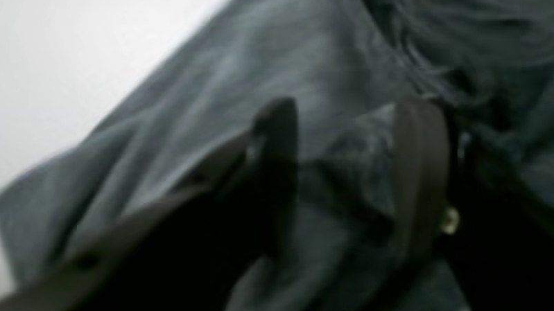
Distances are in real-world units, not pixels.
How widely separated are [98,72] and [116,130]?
0.088 ft

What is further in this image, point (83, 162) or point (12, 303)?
point (83, 162)

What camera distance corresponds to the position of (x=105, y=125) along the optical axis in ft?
0.586

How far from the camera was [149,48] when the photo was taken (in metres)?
0.171

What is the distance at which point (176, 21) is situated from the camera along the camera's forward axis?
0.167 meters

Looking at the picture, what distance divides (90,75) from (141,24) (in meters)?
0.032

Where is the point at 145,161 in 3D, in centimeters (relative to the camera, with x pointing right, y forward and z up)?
(-5.1, 16.5, -0.2)

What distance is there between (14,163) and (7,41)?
54 millimetres

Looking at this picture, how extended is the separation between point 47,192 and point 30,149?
0.021m

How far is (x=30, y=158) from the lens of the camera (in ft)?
0.625

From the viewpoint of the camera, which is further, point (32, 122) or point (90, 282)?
point (32, 122)

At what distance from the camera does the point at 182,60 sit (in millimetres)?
167

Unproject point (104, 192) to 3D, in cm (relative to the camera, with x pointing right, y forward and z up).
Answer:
(-6.9, 17.3, -1.5)

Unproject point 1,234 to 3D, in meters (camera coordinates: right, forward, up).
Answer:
(-0.123, 0.198, -0.036)

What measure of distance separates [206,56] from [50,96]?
74 millimetres

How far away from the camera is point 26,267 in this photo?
0.194 meters

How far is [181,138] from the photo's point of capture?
16.2 centimetres

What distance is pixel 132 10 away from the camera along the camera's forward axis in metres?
0.172

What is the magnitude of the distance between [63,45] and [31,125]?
38mm

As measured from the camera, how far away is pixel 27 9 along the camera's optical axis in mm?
185
